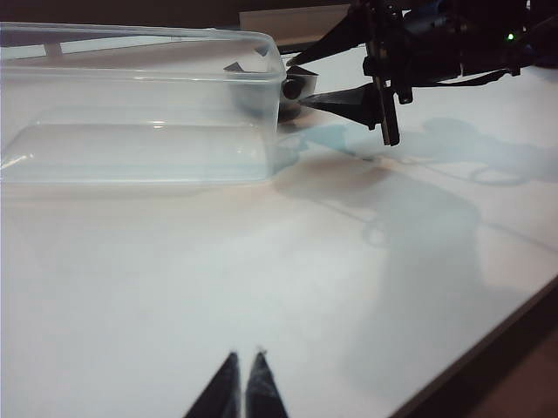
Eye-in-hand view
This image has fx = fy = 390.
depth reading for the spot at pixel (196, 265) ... 29.4 centimeters
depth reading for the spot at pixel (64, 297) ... 26.2 centimeters
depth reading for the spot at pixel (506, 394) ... 23.8 centimeters
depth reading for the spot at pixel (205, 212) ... 34.5 centimeters
